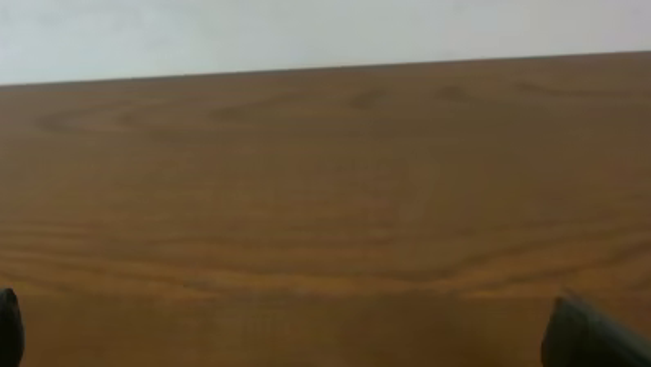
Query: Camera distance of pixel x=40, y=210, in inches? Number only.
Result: 16.3
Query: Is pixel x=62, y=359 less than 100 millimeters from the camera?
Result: no
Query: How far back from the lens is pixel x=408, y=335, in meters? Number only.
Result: 0.302
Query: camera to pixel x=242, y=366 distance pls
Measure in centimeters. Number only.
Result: 29.0
